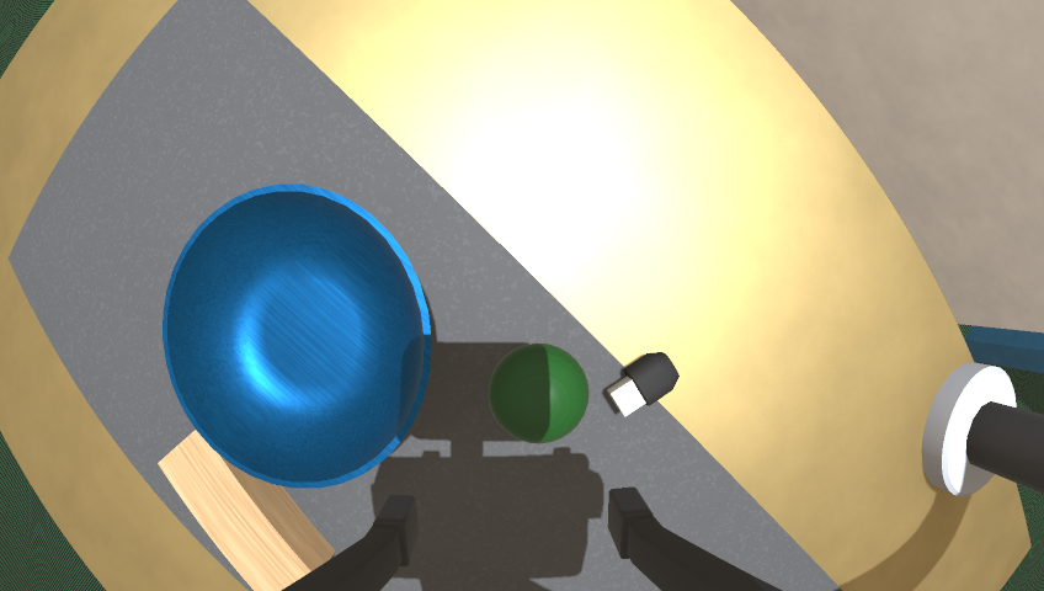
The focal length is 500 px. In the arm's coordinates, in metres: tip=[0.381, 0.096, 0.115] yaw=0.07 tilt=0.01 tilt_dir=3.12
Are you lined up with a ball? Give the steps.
Ball: pixel (538, 393)
Where the gripper would land: (512, 434)
Offset right in the picture ≈ 0.011 m
Offset up in the picture ≈ 0.019 m
Picture right, in the arm's axes = (cos(yaw), sin(yaw)) = (cos(0.07), sin(0.07)) = (0.998, 0.070)
Picture up, in the arm's axes = (-sin(yaw), cos(yaw)) = (-0.070, 0.998)
Move = offset right · picture right + offset up · picture up = 0.011 · (0.998, 0.070) + 0.019 · (-0.070, 0.998) = (0.010, 0.020) m
New position = tip + move = (0.381, 0.096) + (0.010, 0.020) = (0.391, 0.116) m
Distance to move = √(0.010² + 0.020²) = 0.022 m
Lined up (within 0.02 m)? 0.022 ≥ 0.02, so no
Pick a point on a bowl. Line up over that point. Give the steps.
Bowl: pixel (297, 336)
Where the gripper would land: (512, 434)
Offset right in the picture ≈ -0.103 m
Offset up in the picture ≈ 0.039 m
Picture right, in the arm's axes = (cos(yaw), sin(yaw)) = (cos(0.07), sin(0.07)) = (0.998, 0.070)
Picture up, in the arm's axes = (-sin(yaw), cos(yaw)) = (-0.070, 0.998)
Move = offset right · picture right + offset up · picture up = -0.103 · (0.998, 0.070) + 0.039 · (-0.070, 0.998) = (-0.106, 0.032) m
New position = tip + move = (0.381, 0.096) + (-0.106, 0.032) = (0.275, 0.128) m
Distance to move = √((-0.106)² + 0.032²) = 0.111 m
Lined up to begin with (within 0.02 m)? 0.111 ≥ 0.02, so no
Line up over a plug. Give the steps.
Plug: pixel (644, 382)
Where the gripper would land: (512, 434)
Offset right in the picture ≈ 0.058 m
Offset up in the picture ≈ 0.017 m
Picture right, in the arm's axes = (cos(yaw), sin(yaw)) = (cos(0.07), sin(0.07)) = (0.998, 0.070)
Picture up, in the arm's axes = (-sin(yaw), cos(yaw)) = (-0.070, 0.998)
Move = offset right · picture right + offset up · picture up = 0.058 · (0.998, 0.070) + 0.017 · (-0.070, 0.998) = (0.057, 0.021) m
New position = tip + move = (0.381, 0.096) + (0.057, 0.021) = (0.438, 0.117) m
Distance to move = √(0.057² + 0.021²) = 0.061 m
Lined up to begin with (within 0.02 m)? 0.061 ≥ 0.02, so no
